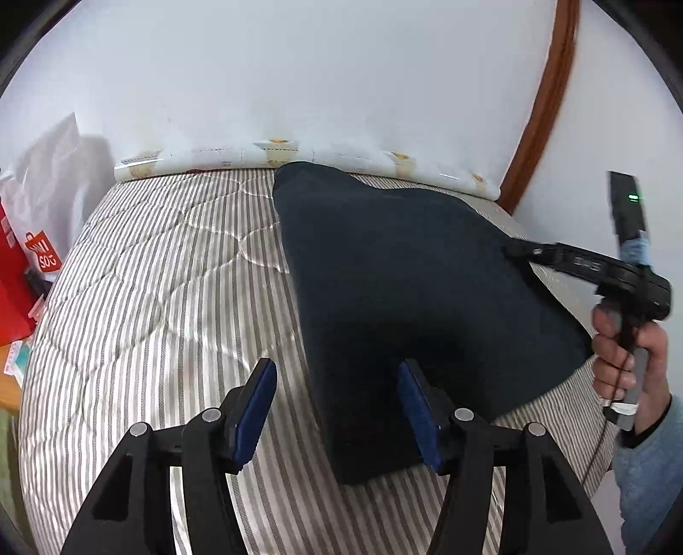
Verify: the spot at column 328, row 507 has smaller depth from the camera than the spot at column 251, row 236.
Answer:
yep
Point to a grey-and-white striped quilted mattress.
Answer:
column 150, row 278
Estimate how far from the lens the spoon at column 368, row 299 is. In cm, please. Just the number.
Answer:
not in frame
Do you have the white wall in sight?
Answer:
yep
